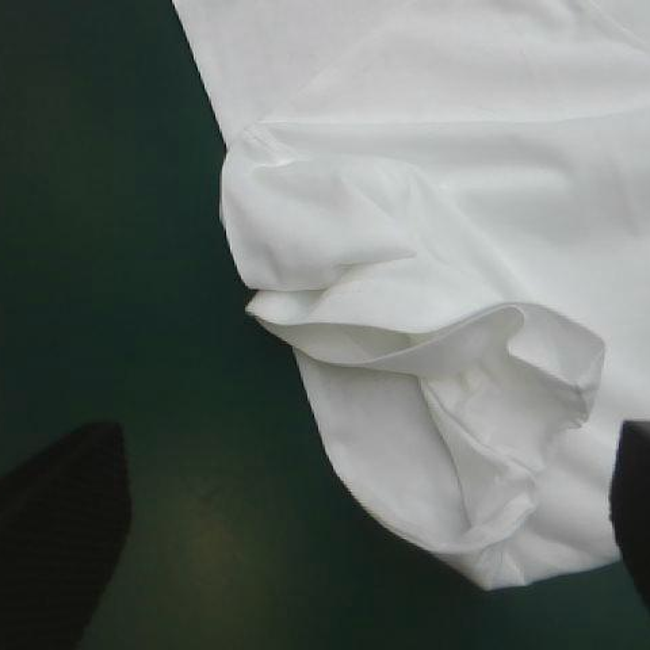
I need to line up with the T-shirt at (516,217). How far sideways (cm)? Tell me briefly. Probably 6.7 cm to the right.
How far must I push the gripper forward so the fingertips line up with the T-shirt (cm)? Tell me briefly. 19.3 cm or so.
